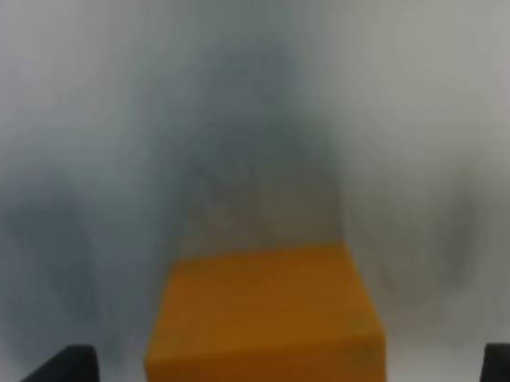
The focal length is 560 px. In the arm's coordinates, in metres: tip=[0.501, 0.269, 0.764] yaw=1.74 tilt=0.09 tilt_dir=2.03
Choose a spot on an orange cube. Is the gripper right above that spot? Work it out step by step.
Orange cube: at (268, 324)
Where the gripper would land: (296, 363)
Gap right in the picture ≈ -0.007 m
Gap up in the picture ≈ 0.015 m
Picture right, in the arm's axes = (cos(yaw), sin(yaw)) = (cos(1.74), sin(1.74)) = (-0.168, 0.986)
Picture up, in the arm's axes = (-sin(yaw), cos(yaw)) = (-0.986, -0.168)
Move = gap right × picture right + gap up × picture up = -0.007 × (-0.168, 0.986) + 0.015 × (-0.986, -0.168) = (-0.014, -0.009) m
New position = tip + move = (0.501, 0.269) + (-0.014, -0.009) = (0.487, 0.260) m
Distance to move = √((-0.014)² + (-0.009)²) = 0.017 m
Lined up (within 0.02 m)? 0.017 < 0.02, so yes
